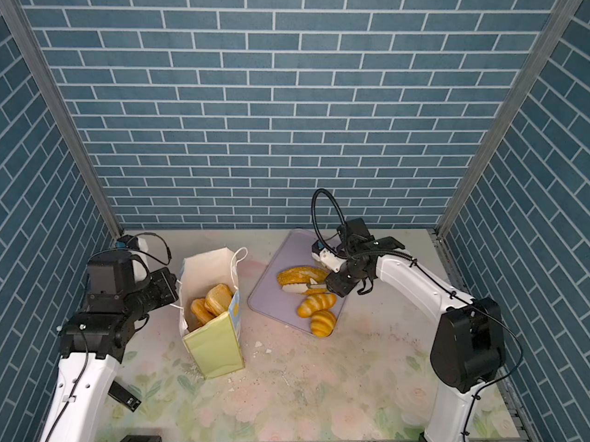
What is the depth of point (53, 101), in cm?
89.7
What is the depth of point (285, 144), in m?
1.024
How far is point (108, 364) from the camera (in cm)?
46.1
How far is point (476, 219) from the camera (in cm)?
109.4
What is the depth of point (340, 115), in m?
0.950
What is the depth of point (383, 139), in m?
1.007
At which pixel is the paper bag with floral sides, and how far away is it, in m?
(209, 290), 0.851 m
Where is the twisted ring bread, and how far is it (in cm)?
(200, 314), 83.4 cm
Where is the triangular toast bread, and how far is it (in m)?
(217, 301), 0.823 m
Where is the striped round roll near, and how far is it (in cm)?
(323, 322), 95.1 cm
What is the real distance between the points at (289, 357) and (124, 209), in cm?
78.6
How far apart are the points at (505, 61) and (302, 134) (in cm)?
53.1
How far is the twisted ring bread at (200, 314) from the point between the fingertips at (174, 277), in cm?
14.0
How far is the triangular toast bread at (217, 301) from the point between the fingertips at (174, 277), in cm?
13.4
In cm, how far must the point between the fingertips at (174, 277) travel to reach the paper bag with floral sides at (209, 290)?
13.2
